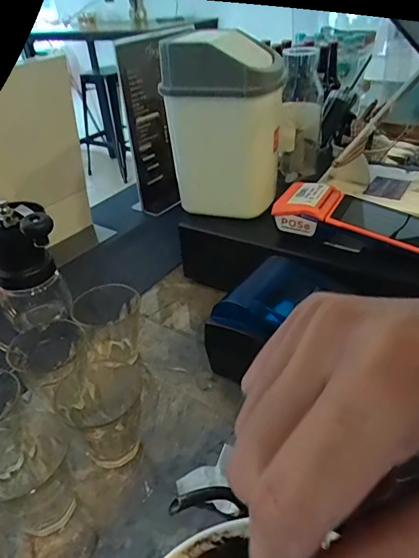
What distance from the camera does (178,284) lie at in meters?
0.654

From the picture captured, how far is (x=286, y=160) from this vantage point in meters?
0.667

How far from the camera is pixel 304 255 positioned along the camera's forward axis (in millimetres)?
530

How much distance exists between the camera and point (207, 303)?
612 millimetres

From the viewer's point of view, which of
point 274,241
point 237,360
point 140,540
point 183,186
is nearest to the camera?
point 140,540

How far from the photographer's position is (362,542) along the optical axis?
0.109 m

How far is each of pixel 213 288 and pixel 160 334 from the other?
4.44 inches

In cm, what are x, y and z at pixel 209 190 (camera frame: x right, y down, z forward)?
(0.0, -12.0, 58.7)

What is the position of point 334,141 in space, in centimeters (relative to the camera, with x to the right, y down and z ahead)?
(22.3, -24.5, 77.3)

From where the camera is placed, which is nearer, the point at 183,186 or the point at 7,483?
the point at 7,483

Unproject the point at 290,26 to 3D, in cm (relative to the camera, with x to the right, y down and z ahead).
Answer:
(22.3, -69.2, 119.0)

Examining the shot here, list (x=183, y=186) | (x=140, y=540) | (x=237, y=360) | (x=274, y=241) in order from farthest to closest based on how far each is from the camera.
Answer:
1. (x=183, y=186)
2. (x=274, y=241)
3. (x=237, y=360)
4. (x=140, y=540)

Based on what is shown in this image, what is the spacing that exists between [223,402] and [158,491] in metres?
0.115

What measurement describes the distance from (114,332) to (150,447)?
0.142 meters

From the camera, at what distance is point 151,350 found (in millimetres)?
549

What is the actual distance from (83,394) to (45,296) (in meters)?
0.202

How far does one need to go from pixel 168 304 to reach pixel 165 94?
277mm

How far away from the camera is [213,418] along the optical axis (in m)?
0.457

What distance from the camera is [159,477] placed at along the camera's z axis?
0.410m

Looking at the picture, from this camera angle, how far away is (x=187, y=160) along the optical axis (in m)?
0.571

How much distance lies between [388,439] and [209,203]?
1.708 feet

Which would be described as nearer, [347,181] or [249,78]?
[249,78]

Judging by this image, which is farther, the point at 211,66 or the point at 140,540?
the point at 211,66
